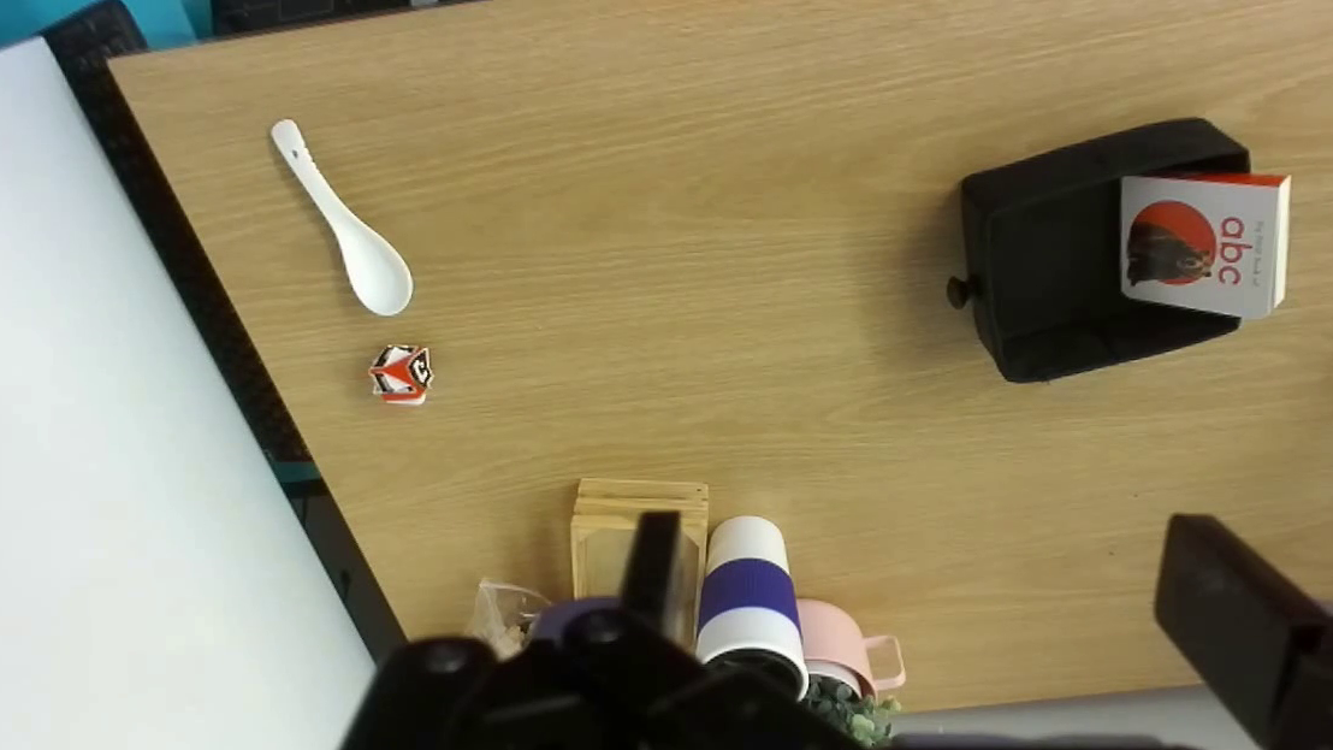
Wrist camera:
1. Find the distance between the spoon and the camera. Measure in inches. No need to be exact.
roughly 25 inches
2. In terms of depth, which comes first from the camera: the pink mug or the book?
the book
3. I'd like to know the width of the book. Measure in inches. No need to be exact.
roughly 4 inches
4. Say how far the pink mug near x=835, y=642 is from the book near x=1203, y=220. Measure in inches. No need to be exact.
roughly 19 inches
